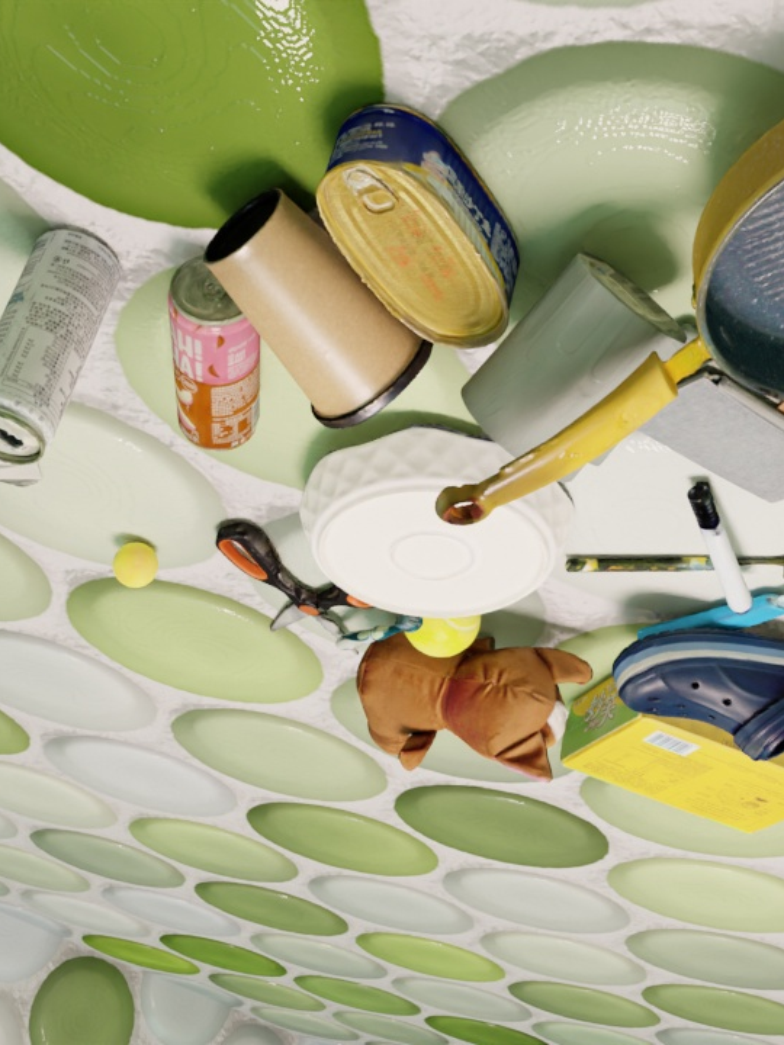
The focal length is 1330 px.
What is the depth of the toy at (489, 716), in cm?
115.1
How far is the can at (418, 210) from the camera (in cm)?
73.3
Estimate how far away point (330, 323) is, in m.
0.745
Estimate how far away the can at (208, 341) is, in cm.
87.4
